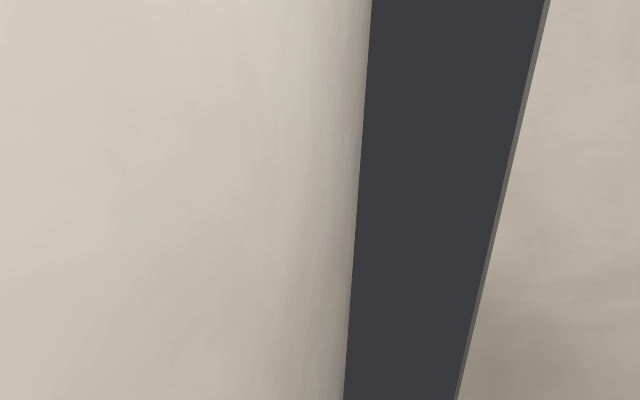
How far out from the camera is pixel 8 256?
11.7 centimetres

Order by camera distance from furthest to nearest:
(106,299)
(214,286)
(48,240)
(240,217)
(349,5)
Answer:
(349,5) > (240,217) > (214,286) > (106,299) > (48,240)

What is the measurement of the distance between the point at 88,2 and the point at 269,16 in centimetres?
19.6

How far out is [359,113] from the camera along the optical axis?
1066 mm

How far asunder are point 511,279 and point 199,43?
4.224 ft

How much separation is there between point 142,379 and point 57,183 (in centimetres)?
11.5

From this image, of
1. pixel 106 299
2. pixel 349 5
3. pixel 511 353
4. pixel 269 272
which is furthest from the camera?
pixel 511 353

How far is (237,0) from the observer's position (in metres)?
0.25

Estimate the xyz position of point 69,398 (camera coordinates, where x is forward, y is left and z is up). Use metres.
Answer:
(0.147, 0.098, -0.077)

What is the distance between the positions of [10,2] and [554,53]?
1.16 m

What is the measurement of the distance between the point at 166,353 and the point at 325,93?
1.456 ft

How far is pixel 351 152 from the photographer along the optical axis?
3.207ft

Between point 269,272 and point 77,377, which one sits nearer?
point 77,377

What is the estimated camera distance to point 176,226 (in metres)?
0.21

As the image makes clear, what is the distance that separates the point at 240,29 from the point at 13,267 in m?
0.20

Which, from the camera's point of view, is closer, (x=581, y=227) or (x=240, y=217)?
(x=240, y=217)

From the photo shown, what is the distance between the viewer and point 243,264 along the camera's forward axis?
31.3 centimetres

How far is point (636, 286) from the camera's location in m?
1.16

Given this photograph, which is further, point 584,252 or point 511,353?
point 511,353

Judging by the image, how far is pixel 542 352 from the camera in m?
1.31

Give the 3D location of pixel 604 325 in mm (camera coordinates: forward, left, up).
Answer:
(1226, -927, -409)

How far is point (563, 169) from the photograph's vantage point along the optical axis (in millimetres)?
1078

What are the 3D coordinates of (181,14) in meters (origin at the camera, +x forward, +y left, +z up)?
(0.191, 0.070, 0.094)
